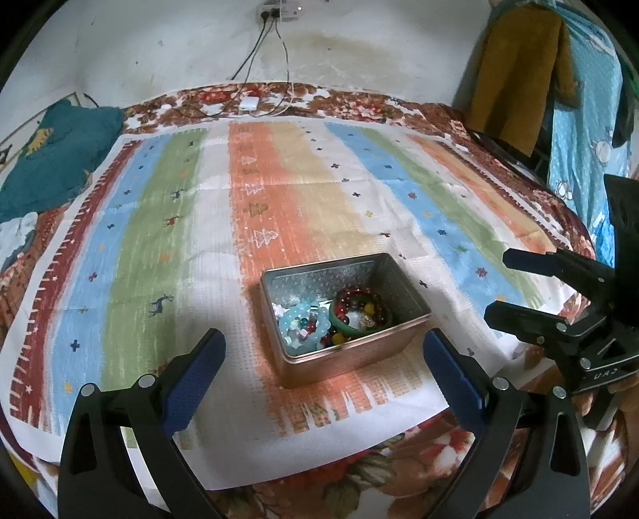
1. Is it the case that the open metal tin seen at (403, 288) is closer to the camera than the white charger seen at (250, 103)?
Yes.
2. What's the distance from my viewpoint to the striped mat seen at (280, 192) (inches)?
Roughly 17.0 in.
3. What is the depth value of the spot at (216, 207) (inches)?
Roughly 14.8 in.
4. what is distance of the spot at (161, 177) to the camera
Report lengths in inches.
Roughly 16.5 in.
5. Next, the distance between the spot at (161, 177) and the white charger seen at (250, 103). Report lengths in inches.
Roughly 22.8 in.
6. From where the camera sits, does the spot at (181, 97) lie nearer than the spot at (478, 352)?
No.
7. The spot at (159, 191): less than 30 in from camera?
Yes.
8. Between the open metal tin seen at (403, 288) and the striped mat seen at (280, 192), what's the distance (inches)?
Roughly 11.4 in.
